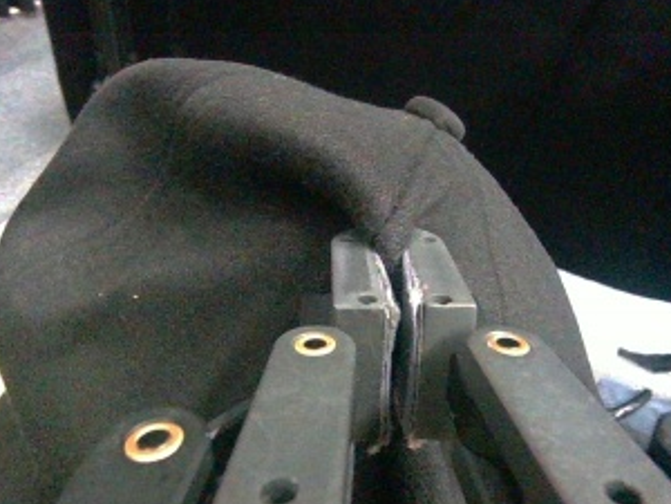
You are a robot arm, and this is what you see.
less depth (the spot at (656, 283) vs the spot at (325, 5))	spot at (325, 5)
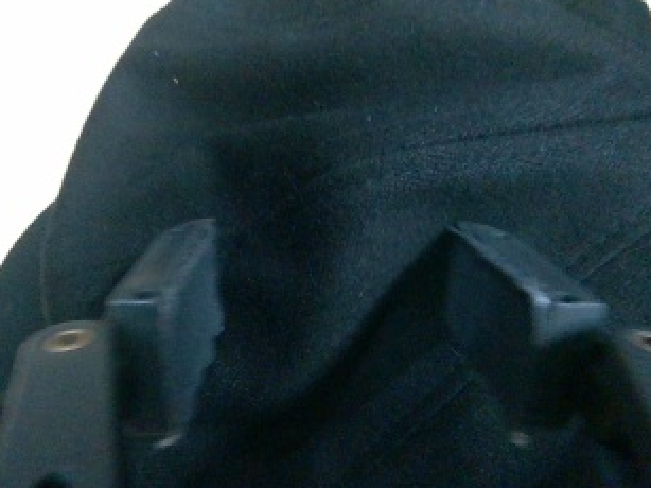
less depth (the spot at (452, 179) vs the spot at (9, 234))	spot at (452, 179)
